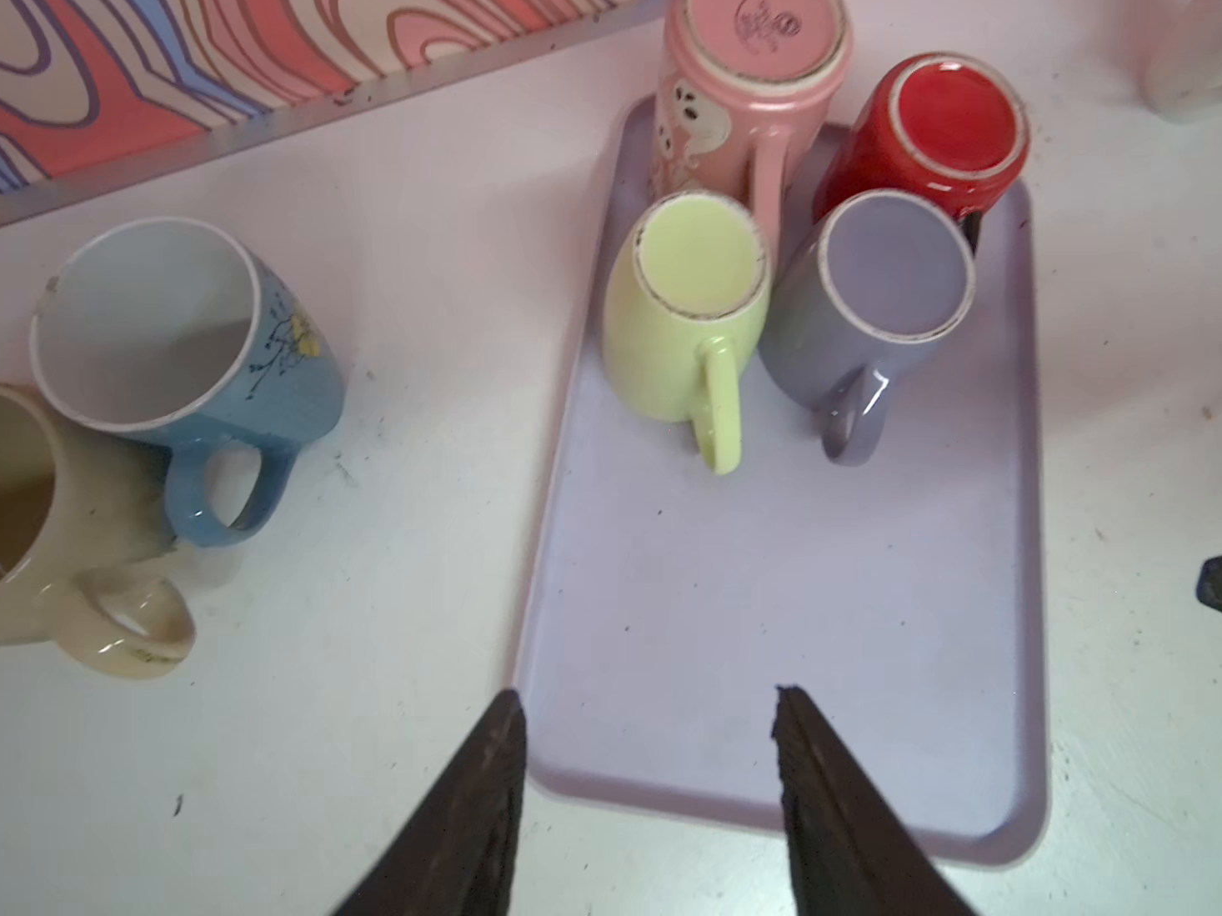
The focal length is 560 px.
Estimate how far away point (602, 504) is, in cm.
30.4
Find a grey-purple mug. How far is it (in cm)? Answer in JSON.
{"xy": [874, 285], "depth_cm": 25.4}
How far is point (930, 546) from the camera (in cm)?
31.0
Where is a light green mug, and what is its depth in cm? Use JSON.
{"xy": [691, 278], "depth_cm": 22.8}
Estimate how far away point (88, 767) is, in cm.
26.1
